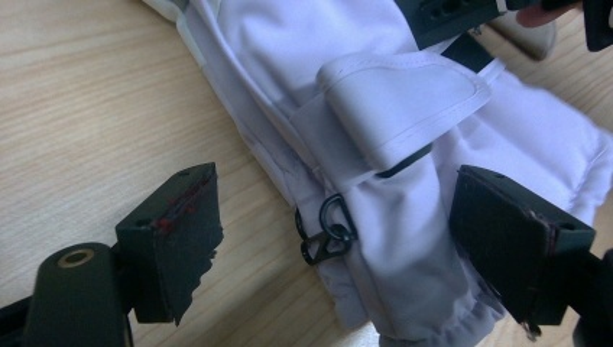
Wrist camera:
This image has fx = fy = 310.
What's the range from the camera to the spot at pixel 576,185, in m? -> Depth: 0.143 meters.
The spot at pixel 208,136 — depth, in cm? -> Depth: 13.1 centimeters.
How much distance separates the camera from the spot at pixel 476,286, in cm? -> Around 9.1 centimeters.
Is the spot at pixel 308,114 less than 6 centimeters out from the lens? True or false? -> False.
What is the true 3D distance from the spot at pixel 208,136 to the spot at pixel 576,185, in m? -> Somewhere around 0.166 meters.
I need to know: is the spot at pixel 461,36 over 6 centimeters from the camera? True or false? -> True.
